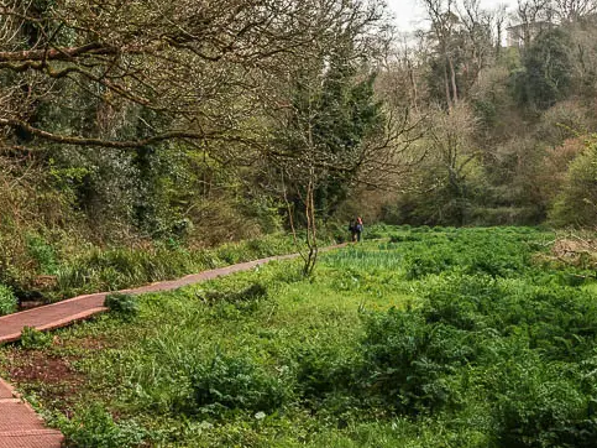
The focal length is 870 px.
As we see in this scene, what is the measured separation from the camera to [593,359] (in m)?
7.68

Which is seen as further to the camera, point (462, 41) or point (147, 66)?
point (462, 41)

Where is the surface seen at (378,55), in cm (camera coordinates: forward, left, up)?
(3359, -308, 655)

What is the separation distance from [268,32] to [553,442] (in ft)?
13.7

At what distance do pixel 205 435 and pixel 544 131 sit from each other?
40.8 meters

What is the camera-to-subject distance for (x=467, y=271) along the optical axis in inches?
757

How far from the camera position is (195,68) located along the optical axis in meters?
8.89

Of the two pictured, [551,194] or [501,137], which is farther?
[501,137]

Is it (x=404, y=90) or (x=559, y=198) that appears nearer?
(x=559, y=198)

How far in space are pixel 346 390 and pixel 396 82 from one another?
117 feet

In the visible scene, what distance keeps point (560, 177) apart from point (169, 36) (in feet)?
102

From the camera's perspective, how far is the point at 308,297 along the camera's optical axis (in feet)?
48.1

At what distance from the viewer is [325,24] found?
12.4 metres

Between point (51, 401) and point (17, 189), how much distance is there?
37.1ft

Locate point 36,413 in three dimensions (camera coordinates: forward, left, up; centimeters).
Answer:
(682, 208, -150)

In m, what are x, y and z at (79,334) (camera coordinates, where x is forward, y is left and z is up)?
(11.33, 2.89, -1.46)

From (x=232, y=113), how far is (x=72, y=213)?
1184 centimetres

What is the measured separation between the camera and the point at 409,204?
156 feet

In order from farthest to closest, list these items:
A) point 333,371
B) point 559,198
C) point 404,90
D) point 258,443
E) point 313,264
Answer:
point 404,90
point 559,198
point 313,264
point 333,371
point 258,443

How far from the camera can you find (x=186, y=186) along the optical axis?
1030 inches

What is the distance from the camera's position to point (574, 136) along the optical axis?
37.8m

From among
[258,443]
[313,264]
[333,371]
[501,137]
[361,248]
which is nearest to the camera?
[258,443]

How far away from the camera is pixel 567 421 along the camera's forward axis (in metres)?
6.07
